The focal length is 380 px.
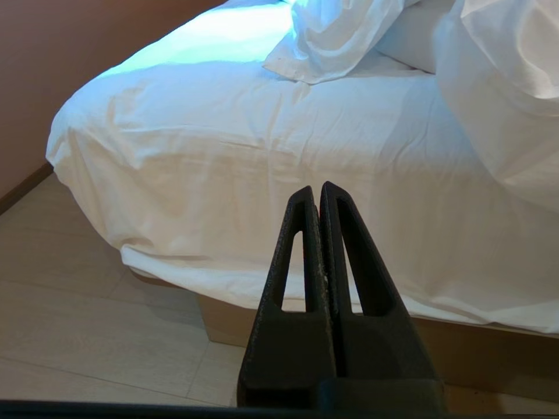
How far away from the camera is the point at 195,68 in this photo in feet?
1.886

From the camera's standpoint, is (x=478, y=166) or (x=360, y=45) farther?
(x=360, y=45)

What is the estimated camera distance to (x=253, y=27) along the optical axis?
76.6 cm

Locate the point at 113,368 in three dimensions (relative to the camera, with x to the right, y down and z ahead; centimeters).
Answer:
(-35.7, 34.3, 81.7)

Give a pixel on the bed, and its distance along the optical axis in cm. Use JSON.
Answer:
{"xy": [237, 174], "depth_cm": 50.0}

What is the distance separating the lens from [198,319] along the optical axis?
2.956 feet

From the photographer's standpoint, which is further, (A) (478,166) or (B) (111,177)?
(B) (111,177)

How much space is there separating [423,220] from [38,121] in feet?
4.749

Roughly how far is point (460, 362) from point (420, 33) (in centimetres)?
56.2

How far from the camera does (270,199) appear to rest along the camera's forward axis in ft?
1.665

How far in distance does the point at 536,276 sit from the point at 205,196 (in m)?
0.434

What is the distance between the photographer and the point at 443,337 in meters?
0.643

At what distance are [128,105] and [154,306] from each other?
0.561 metres

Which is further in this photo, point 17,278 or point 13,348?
point 17,278

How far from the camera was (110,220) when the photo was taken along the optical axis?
607 millimetres

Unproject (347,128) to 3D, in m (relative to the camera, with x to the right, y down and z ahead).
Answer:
(0.083, -0.097, 0.460)

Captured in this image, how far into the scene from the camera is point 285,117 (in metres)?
0.481

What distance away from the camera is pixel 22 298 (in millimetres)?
987
